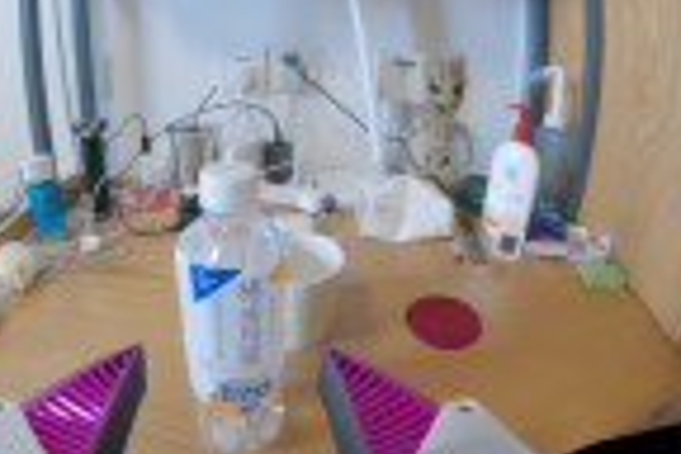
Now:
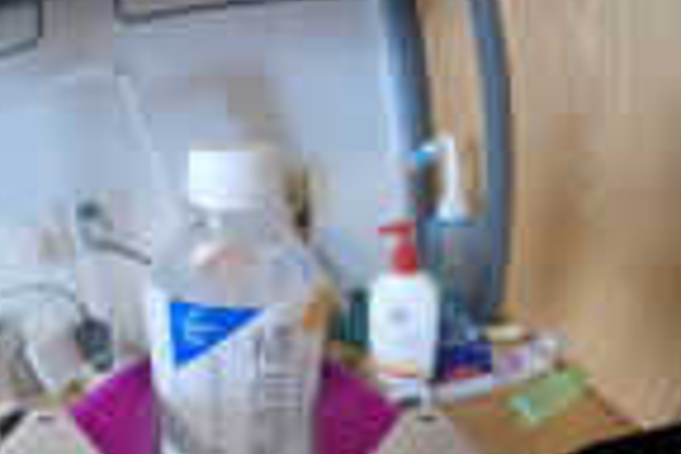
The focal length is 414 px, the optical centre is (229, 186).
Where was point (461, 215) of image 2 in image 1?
[559, 127]
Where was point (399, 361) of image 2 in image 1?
[504, 214]
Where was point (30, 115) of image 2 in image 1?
out of view
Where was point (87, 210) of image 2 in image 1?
[291, 59]
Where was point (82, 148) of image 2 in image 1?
[296, 12]
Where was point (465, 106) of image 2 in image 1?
[573, 54]
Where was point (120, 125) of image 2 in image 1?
[328, 2]
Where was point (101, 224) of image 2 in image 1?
[298, 72]
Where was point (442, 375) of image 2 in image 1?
[531, 235]
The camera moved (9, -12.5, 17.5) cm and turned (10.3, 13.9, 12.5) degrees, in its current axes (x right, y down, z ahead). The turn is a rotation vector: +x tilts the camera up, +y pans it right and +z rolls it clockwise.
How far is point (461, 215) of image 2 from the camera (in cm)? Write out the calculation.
Same point in image 1: (559, 127)
Lens distortion: too large to triangulate
Depth by eye ≈ 42.6 cm
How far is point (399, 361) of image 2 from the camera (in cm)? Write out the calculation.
Same point in image 1: (504, 214)
Lens distortion: too large to triangulate
Depth by eye ≈ 38.1 cm
